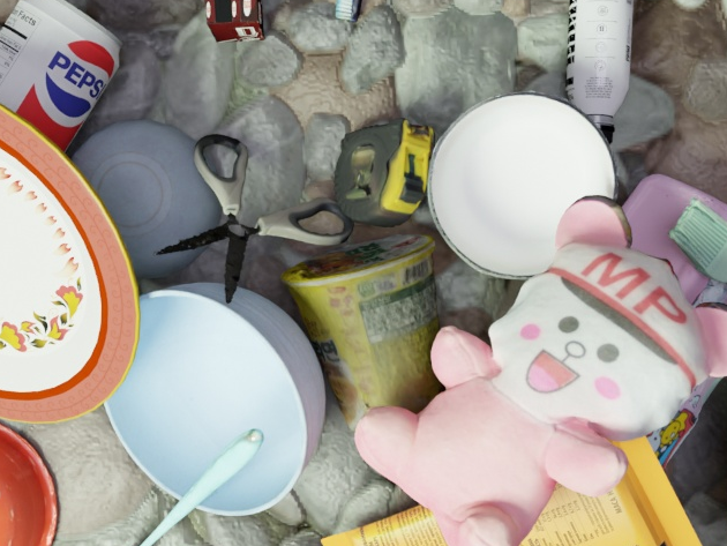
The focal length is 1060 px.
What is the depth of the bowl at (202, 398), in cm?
66.3
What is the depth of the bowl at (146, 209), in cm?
68.5
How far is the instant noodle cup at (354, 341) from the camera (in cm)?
67.1
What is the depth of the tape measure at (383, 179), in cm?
67.7
